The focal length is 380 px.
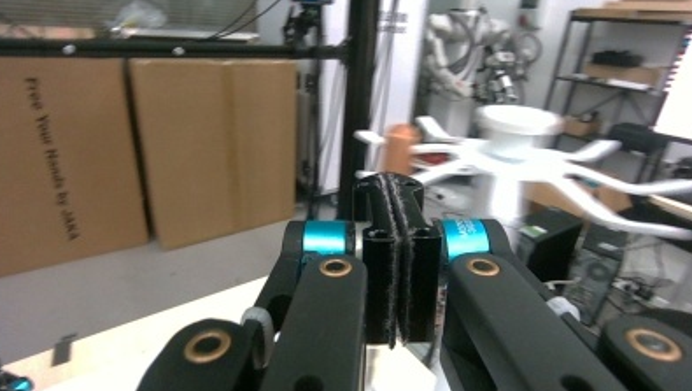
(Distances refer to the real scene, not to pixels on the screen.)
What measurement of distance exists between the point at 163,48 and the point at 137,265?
116.1 centimetres

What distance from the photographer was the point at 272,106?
1.944 m

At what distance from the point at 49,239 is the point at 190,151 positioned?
70.7 centimetres

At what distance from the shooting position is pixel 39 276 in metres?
1.665

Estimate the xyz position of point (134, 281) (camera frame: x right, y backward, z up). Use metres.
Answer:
(-0.939, -1.679, -0.380)

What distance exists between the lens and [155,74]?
158.6cm

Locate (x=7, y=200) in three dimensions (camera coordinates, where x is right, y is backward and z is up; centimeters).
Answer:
(-137.1, -153.0, -2.1)

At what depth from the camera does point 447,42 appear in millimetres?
2742

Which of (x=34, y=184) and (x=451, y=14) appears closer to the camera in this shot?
(x=34, y=184)

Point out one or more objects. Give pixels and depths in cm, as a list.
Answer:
- carton (56, 149): 155.8 cm

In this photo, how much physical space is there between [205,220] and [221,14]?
4.151 feet

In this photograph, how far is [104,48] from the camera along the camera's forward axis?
94.4 cm

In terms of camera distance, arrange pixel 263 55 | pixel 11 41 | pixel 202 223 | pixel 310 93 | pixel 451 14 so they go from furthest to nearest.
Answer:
pixel 451 14 > pixel 310 93 > pixel 202 223 > pixel 263 55 > pixel 11 41

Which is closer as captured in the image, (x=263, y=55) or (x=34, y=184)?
(x=263, y=55)

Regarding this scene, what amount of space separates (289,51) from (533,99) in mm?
2505

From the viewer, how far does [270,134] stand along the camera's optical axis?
199.4 cm

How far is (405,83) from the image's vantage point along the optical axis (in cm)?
242.9

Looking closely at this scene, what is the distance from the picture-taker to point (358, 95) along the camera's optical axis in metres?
1.360
